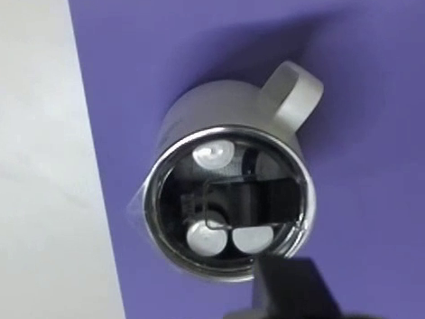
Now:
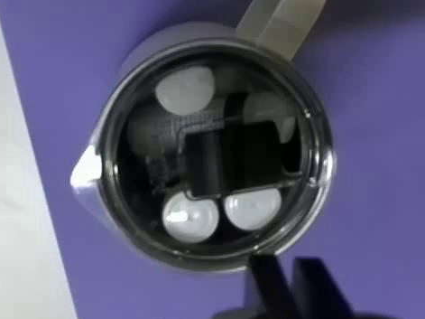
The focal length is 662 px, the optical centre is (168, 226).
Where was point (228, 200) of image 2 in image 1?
[235, 231]
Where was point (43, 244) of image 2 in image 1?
[99, 234]
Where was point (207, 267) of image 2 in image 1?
[219, 276]
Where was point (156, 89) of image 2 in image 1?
[193, 153]
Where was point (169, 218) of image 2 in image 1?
[191, 239]
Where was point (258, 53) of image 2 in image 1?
[269, 138]
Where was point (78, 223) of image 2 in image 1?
[126, 221]
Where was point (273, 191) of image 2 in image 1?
[268, 228]
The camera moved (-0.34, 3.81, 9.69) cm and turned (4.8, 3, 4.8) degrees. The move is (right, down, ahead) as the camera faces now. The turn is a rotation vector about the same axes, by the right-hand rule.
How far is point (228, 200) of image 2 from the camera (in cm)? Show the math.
In image 1: (235, 231)
Lens distortion: small
Corrected for the turn = (235, 231) rotated by (-4.8, -3, -4.8) degrees = (203, 282)
Parallax in y = 282 - 200 = 82 px
Pixels from centre = 282 - 226 = 56 px
Depth = (focal length × move down - pixels from centre × move ahead) / parallax = (662 × 3.81 - 56 × 9.69) / 82 = (2522.22 - 542.64) / 82 = 1979.58 / 82 = 24.1 cm
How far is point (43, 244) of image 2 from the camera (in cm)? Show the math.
In image 1: (99, 234)
Lens distortion: small
Corrected for the turn = (99, 234) rotated by (-4.8, -3, -4.8) degrees = (67, 297)
Parallax in y = 297 - 244 = 53 px
Pixels from centre = 297 - 226 = 71 px
Depth = (focal length × move down - pixels from centre × move ahead) / parallax = (662 × 3.81 - 71 × 9.69) / 53 = (2522.22 - 687.99) / 53 = 1834.23 / 53 = 34.6 cm
